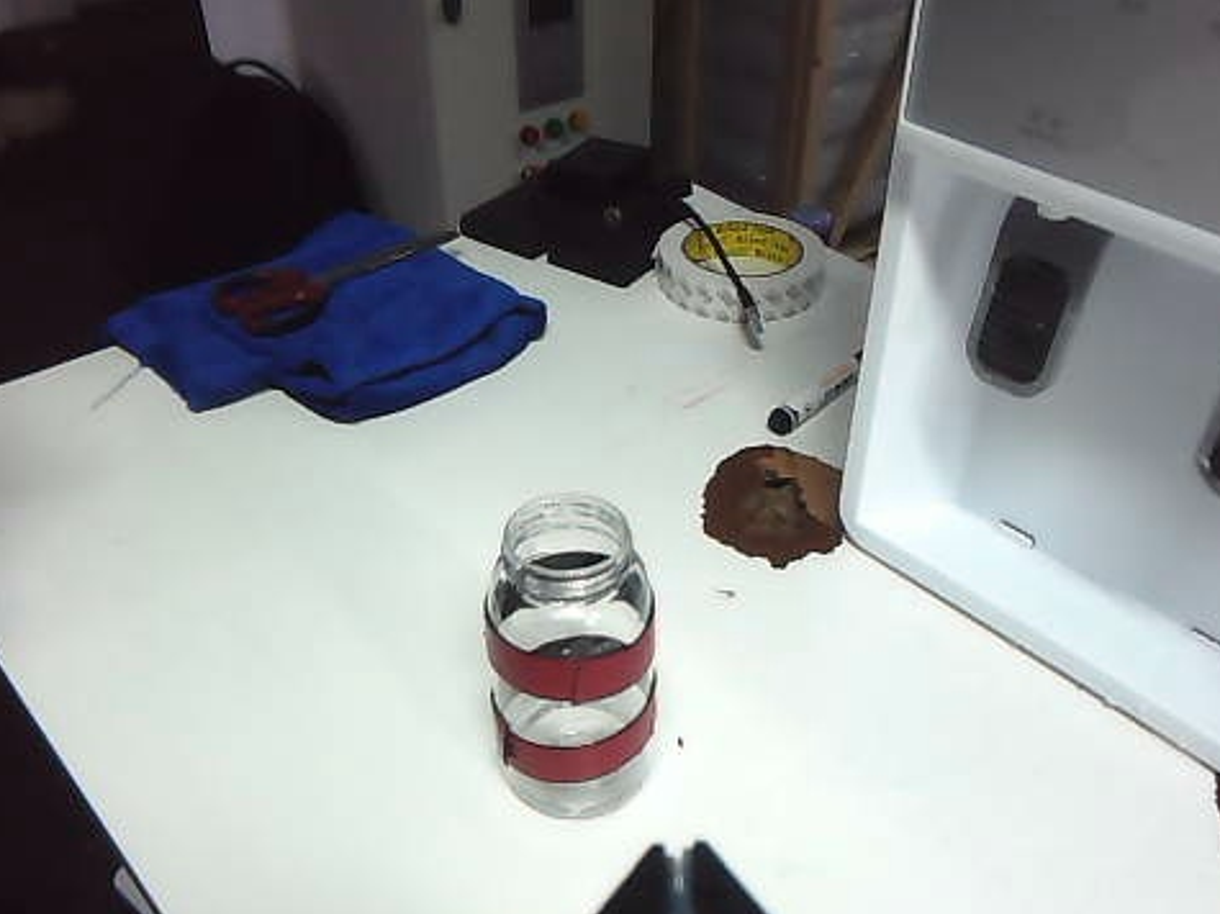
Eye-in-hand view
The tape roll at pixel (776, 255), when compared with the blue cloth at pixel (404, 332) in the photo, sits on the right.
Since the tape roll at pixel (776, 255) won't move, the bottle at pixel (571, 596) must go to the right in the image to meet it.
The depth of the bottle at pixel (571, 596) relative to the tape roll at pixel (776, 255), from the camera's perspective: closer.
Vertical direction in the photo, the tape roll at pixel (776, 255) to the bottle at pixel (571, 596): down.
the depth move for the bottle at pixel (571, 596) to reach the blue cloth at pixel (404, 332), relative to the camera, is farther
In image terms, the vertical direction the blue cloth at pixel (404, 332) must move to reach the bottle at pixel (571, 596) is down.
